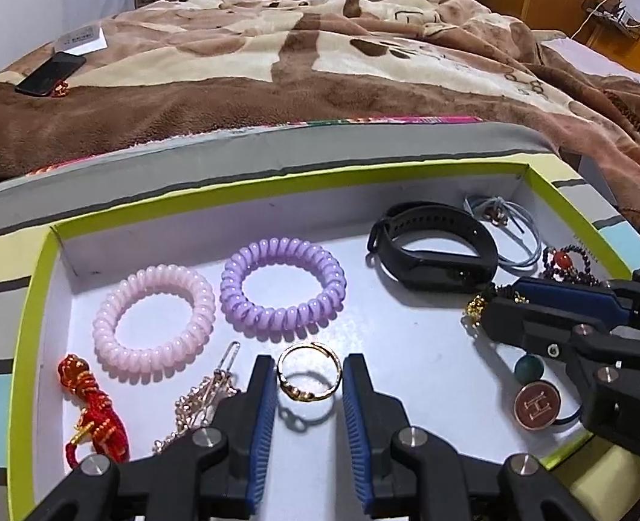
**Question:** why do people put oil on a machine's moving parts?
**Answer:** it cuts down friction so the parts move smoothly and wear out more slowly.

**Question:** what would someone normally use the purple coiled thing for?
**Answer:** it's a hair tie, so it's for holding hair back, like in a ponytail.

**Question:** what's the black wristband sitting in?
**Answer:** a shallow white box with a green rim

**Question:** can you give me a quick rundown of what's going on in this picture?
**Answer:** a shallow white box with a green rim holds small accessories, including coiled hair ties, a black wristband and a red braided cord. black gripper jaws with blue pads are around a gold ring in the box, and another gripper is at the right. behind it all is a bed with a brown and cream patterned blanket.

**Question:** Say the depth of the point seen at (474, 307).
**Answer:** Relative to the camera, the point seen at (474, 307) sits at a depth of 6.2 inches.

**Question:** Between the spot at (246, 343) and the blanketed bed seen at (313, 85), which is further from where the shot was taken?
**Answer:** Between the blanketed bed seen at (313, 85) and the spot at (246, 343), the one lying at greater depth is the blanketed bed seen at (313, 85).

